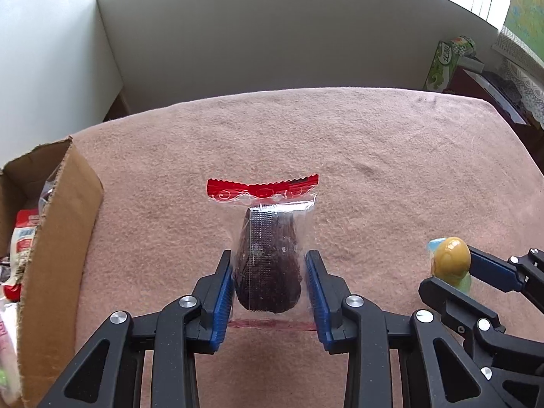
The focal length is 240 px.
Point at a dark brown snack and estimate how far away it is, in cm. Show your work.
Position in the image: (266, 269)
Endpoints: (234, 263), (298, 256)
Size in the image = sqrt((298 - 234)**2 + (263 - 256)**2) = 64 px
Physical size ~ 2.6 cm
Distance = focal length * physical size / size in the image = 240 * 2.6 / 64 = 9.8 cm
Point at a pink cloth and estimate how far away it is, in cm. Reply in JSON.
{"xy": [411, 168], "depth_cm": 19.6}
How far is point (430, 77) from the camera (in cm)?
69.1
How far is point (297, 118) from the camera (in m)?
0.23
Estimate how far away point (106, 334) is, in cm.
5.3
